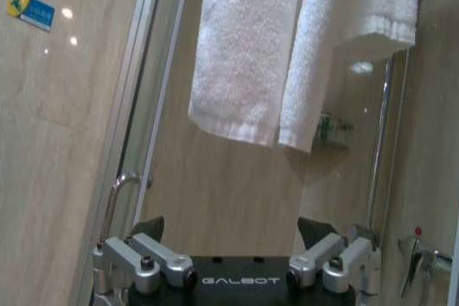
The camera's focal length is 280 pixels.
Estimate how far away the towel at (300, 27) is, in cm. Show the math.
True size ≈ 24.7 cm
Endpoints: (202, 15), (413, 42)
Size in the image = √((413 - 202)² + (42 - 15)²) = 213 px
Depth = focal length · true size / size in the image = 280 · 24.7 / 213 = 32.5 cm
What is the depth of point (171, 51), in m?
0.561
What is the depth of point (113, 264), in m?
0.144
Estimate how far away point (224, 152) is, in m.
1.124
